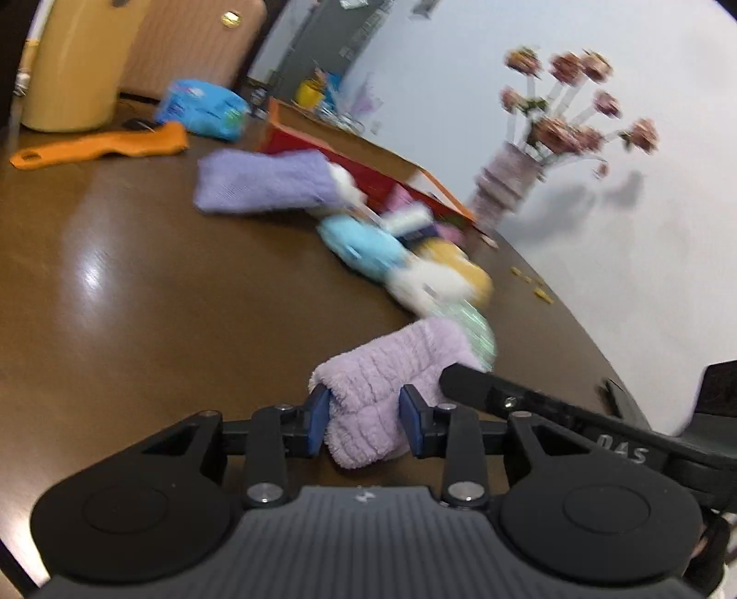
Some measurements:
Of the surface at 348,202 and the surface at 348,461, which lies nearer to the camera? surface at 348,461
Of the surface at 186,235 and the surface at 428,117, which lies nearer to the camera? surface at 186,235
Of the surface at 504,236 and the surface at 198,187, which lies nearer to the camera? surface at 198,187
So how far away from us is the surface at 371,20 in this picture (centimetres)? Just the number. 225.4
For the log: distance between the surface at 504,236 and the surface at 428,117 (centimetres)? Just the number. 86.3
Quick check: how far is the surface at 186,235 from the surface at 371,20 (centimetres)? Just the number. 319.6
